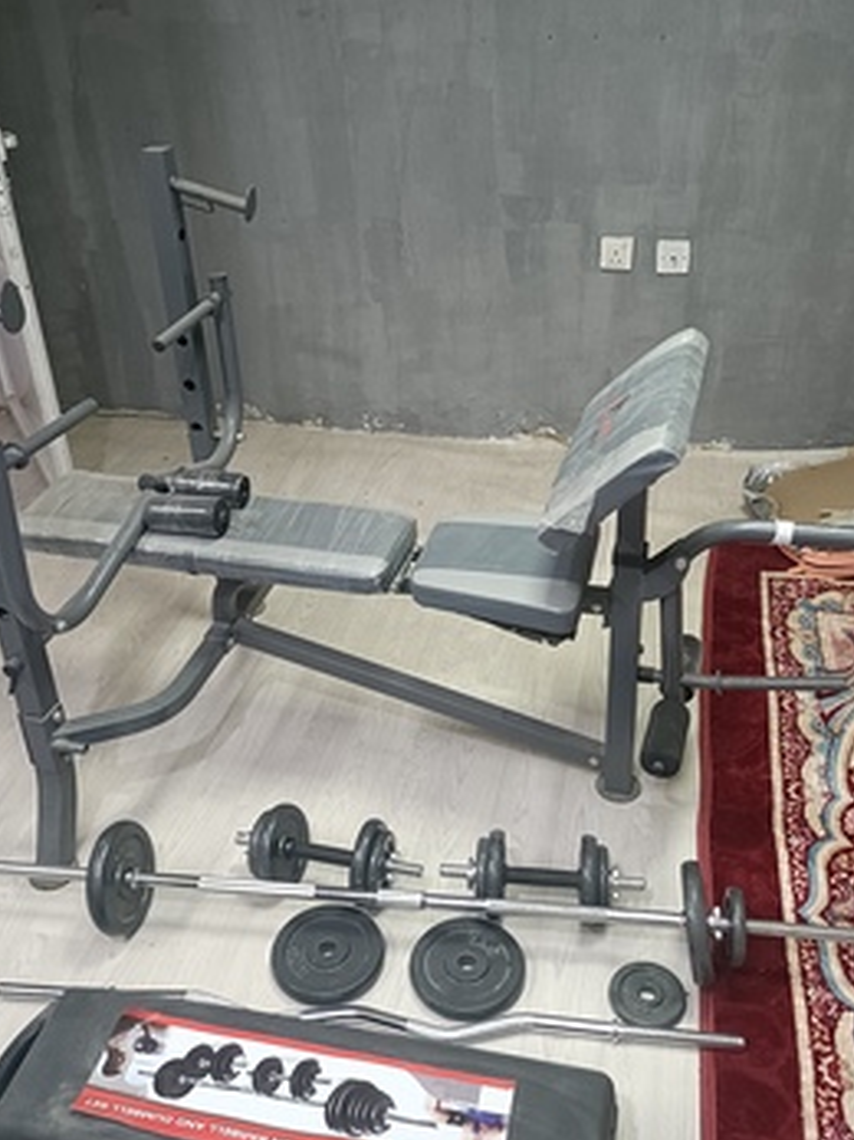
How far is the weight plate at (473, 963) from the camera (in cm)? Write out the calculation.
Edges: (408, 967), (525, 967)
Actual size ≈ 18.8 cm
Size in pixels = 525 - 408 = 117 px
Focal length ≈ 1080 px
Distance = focal length · actual size / size in pixels = 1080 · 18.8 / 117 = 173.5 cm
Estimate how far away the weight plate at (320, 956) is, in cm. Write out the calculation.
Edges: (269, 955), (385, 955)
Actual size ≈ 19.0 cm
Size in pixels = 385 - 269 = 116 px
Distance = focal length · actual size / size in pixels = 1080 · 19.0 / 116 = 176.9 cm
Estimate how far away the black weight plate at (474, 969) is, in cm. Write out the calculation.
Edges: (408, 969), (526, 969)
Actual size ≈ 18.8 cm
Size in pixels = 526 - 408 = 118 px
Distance = focal length · actual size / size in pixels = 1080 · 18.8 / 118 = 172.1 cm
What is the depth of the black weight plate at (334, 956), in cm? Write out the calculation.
Edges: (269, 956), (385, 956)
Actual size ≈ 18.9 cm
Size in pixels = 385 - 269 = 116 px
Distance = focal length · actual size / size in pixels = 1080 · 18.9 / 116 = 176.0 cm
